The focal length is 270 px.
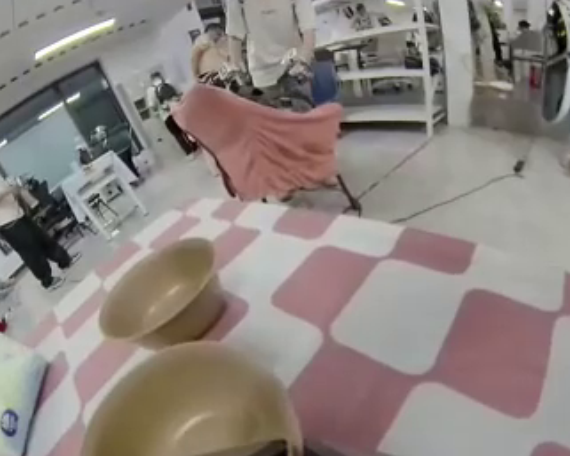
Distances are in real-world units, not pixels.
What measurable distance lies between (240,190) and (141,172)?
441.6 centimetres

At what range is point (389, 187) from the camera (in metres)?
1.732

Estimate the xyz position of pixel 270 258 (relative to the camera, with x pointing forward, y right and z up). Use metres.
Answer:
(0.262, -0.014, -0.029)

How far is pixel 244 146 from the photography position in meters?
1.233

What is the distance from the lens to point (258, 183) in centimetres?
131.1

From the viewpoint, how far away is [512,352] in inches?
4.54

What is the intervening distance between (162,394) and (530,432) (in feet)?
0.641

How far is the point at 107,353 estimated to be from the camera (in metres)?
0.218

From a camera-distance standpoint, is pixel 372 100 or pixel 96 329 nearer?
pixel 96 329

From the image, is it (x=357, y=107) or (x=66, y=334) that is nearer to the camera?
(x=66, y=334)

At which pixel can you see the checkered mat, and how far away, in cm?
[478,341], 12.9 cm

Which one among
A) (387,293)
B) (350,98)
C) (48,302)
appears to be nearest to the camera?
(387,293)

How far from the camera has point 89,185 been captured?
2.453m

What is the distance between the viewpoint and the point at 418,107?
2.688 meters

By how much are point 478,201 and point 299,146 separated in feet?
3.430

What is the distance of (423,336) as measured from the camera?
0.473 ft

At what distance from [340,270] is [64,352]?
330mm

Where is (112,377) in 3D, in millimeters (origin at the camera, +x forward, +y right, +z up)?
(190, -159, -124)
